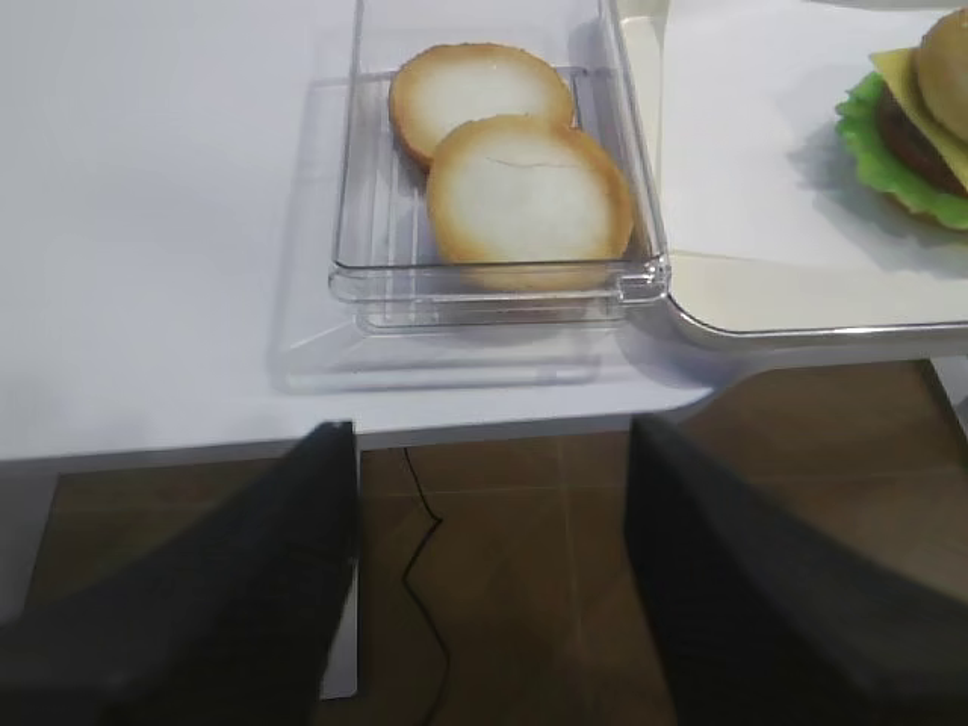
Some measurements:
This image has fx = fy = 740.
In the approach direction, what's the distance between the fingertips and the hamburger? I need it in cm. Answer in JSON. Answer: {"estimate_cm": 25.3}
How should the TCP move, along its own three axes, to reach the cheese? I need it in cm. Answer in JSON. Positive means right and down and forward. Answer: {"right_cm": 19.2, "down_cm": -5.8, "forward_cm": 26.4}
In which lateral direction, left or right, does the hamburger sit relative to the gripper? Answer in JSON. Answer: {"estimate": "right"}
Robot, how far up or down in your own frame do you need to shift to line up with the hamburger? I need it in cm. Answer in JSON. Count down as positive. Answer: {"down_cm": -3.0}
